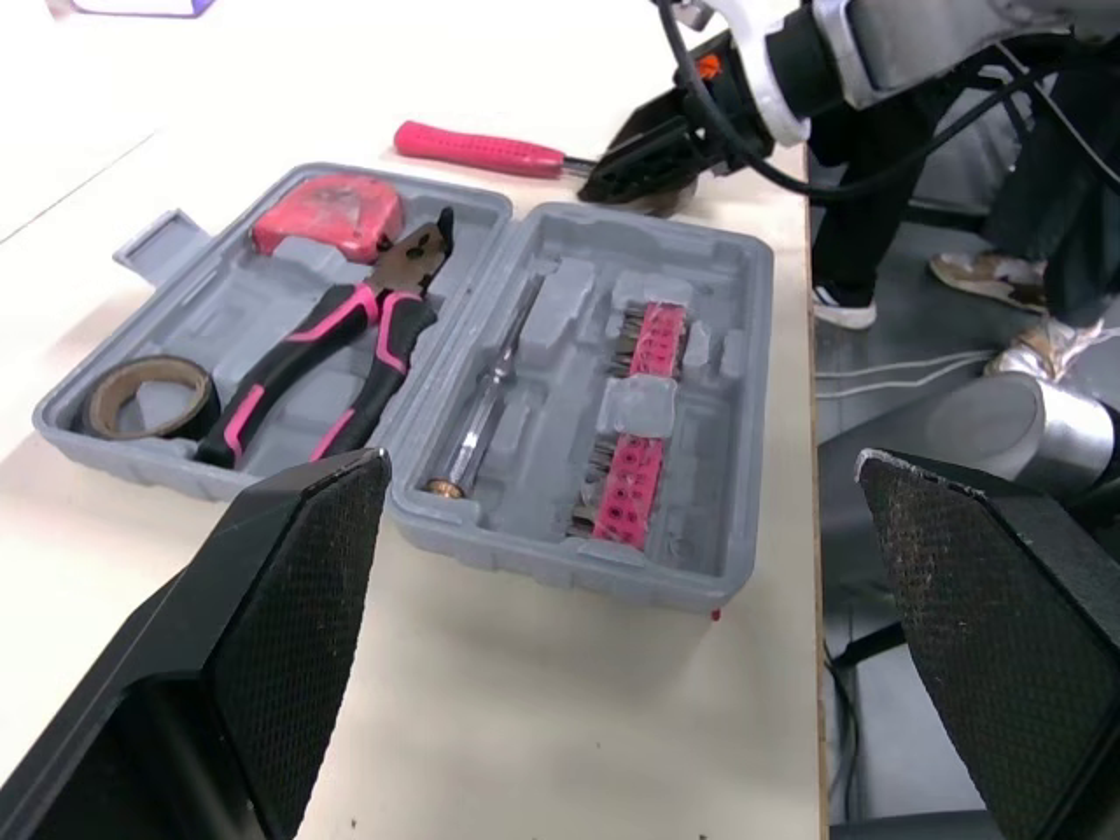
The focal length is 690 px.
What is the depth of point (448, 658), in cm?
20.0
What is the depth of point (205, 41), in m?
0.512
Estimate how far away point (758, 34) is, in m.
0.305
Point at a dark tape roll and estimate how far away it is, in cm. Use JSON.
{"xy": [118, 385], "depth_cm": 25.3}
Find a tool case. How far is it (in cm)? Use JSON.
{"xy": [228, 301], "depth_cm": 29.5}
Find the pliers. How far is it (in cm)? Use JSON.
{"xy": [391, 298], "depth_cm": 28.9}
